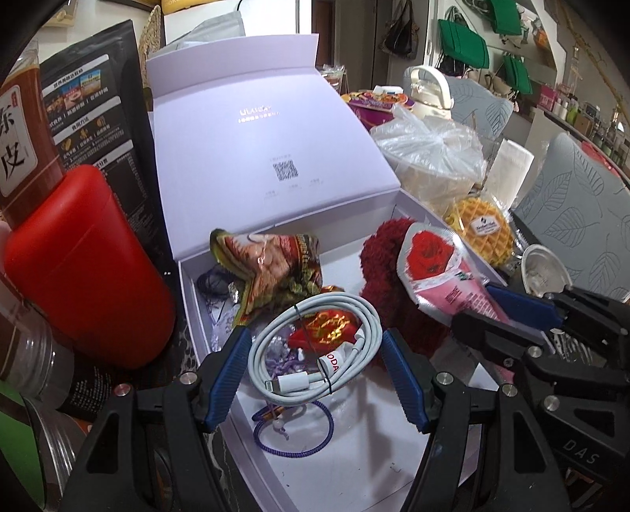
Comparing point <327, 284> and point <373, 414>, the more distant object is point <327, 284>.
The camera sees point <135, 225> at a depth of 19 centimeters.
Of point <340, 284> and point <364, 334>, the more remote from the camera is point <340, 284>.
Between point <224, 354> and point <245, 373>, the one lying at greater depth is point <245, 373>.
